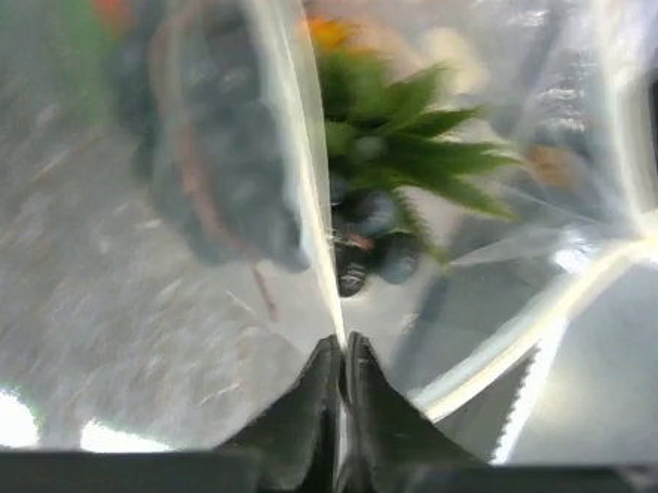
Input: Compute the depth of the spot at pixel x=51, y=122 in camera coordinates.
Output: It's roughly 314 millimetres from the lens.
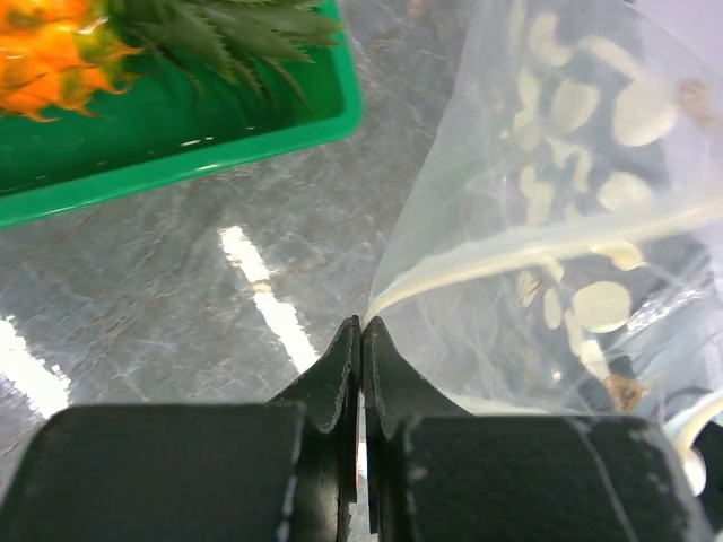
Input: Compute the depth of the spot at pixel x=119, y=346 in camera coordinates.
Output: It's roughly 249 millimetres from the lens.
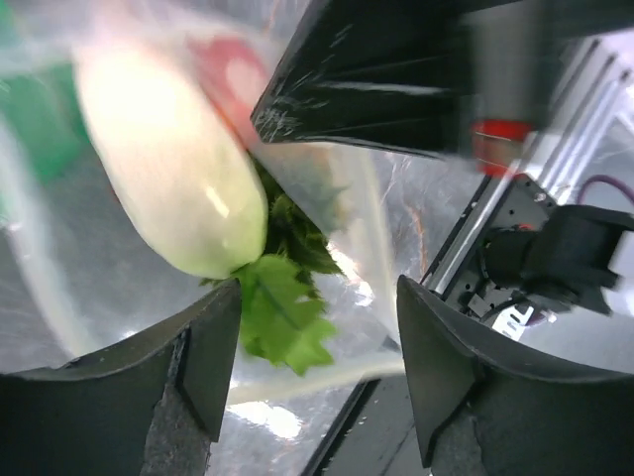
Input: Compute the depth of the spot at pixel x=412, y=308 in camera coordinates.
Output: It's roughly 120 millimetres from the lens.
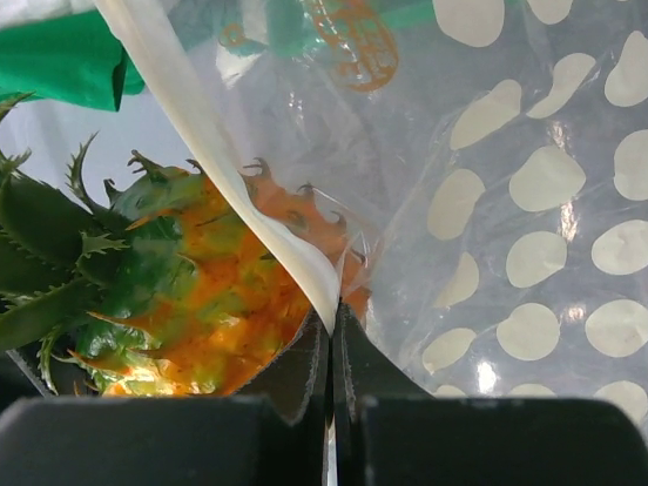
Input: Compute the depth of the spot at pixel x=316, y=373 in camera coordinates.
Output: It's roughly 87 millimetres from the lens.
